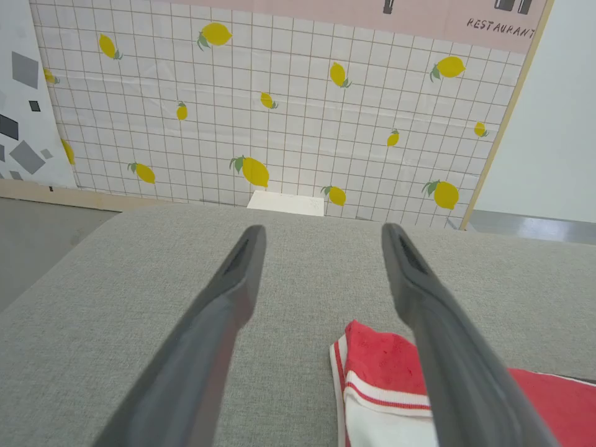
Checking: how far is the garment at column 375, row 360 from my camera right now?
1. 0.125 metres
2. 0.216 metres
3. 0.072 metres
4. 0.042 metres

2

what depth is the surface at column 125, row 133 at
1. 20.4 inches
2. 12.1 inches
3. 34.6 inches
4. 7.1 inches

3

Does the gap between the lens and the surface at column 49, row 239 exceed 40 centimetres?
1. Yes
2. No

1

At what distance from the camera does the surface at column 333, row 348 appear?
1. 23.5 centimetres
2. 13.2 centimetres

1

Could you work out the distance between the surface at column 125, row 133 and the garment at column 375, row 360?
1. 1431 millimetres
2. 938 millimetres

2

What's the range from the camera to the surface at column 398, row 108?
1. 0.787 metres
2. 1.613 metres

1

